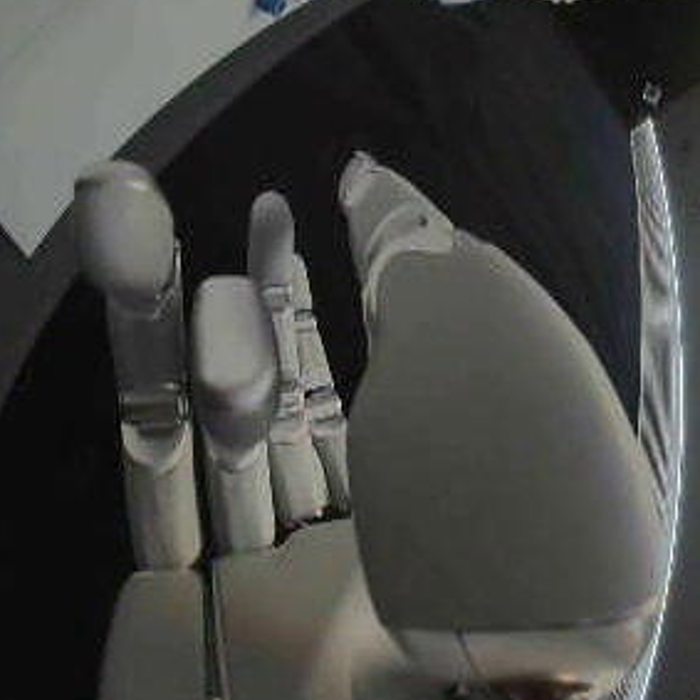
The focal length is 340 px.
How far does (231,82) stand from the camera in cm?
29.0

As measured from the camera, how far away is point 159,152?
250 millimetres

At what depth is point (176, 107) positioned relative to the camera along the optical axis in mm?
235

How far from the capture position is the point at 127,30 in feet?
0.423

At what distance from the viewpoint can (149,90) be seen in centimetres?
18.4

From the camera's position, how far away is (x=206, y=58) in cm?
21.7

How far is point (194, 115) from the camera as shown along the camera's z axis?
0.875 ft
